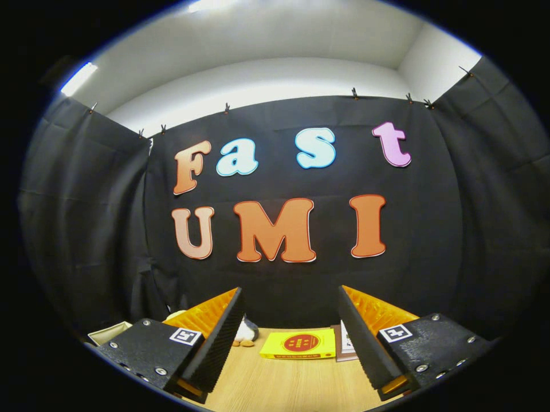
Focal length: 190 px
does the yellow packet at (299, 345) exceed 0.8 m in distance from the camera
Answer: no
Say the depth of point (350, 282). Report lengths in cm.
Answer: 69.7
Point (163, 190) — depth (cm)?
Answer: 107.4
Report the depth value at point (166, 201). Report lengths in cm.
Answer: 105.3
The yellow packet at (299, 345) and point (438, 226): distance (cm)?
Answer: 82.8
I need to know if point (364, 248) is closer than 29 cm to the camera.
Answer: no
